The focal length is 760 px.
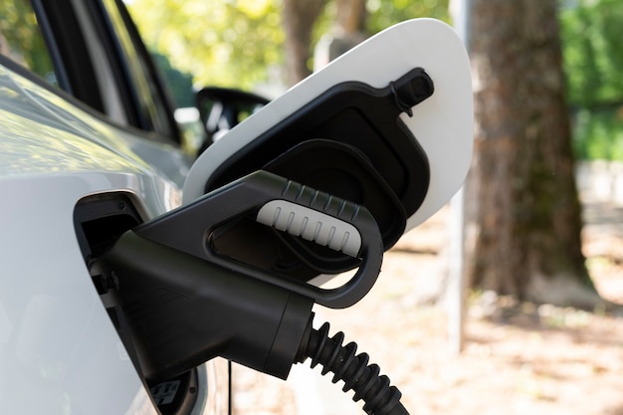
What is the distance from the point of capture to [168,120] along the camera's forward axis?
436 cm

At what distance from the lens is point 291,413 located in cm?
370

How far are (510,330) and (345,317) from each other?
1.35 metres

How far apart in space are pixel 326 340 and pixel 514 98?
203 inches

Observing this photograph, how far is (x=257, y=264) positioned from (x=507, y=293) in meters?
5.22

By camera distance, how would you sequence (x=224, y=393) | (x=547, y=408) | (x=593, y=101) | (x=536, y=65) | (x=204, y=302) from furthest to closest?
(x=593, y=101)
(x=536, y=65)
(x=547, y=408)
(x=224, y=393)
(x=204, y=302)

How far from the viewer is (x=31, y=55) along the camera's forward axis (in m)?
2.39

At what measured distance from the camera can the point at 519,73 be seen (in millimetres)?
6012

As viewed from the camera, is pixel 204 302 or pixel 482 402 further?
pixel 482 402

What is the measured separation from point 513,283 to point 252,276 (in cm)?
542

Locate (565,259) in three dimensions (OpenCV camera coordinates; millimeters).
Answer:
(2109, 429, 6297)

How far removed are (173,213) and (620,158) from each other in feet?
62.4

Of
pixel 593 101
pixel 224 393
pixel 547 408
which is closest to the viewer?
pixel 224 393

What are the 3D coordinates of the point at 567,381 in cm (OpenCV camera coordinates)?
(156, 106, 461)

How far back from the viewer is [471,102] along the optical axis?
4.96ft

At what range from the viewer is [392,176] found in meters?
1.57

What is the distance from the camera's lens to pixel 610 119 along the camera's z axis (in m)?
19.6

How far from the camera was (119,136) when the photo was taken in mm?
1945

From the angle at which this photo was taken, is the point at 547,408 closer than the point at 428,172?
No

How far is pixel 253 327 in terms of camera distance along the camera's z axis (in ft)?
3.68

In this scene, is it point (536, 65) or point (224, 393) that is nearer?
point (224, 393)

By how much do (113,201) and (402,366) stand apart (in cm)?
403

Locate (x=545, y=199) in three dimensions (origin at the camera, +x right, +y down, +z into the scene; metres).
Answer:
(1.91, -0.06, 6.20)
